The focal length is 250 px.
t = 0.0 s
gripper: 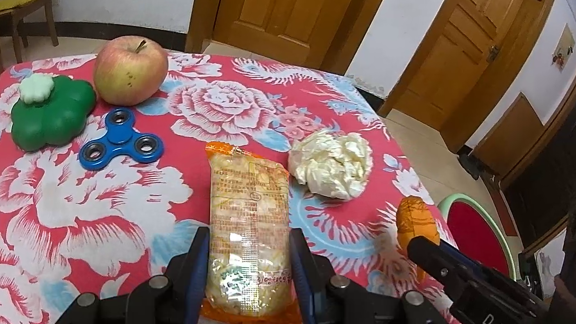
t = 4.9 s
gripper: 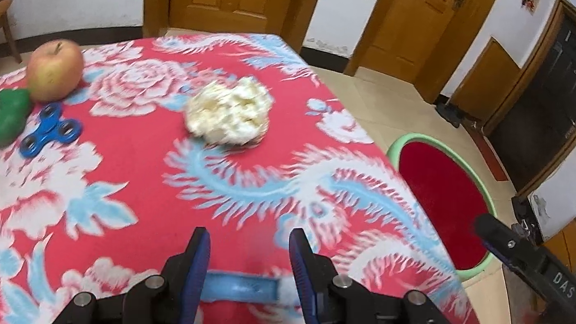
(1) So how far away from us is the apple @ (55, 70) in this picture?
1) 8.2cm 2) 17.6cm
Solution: 2)
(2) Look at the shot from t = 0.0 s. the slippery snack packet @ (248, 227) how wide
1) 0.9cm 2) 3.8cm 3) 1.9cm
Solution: 2)
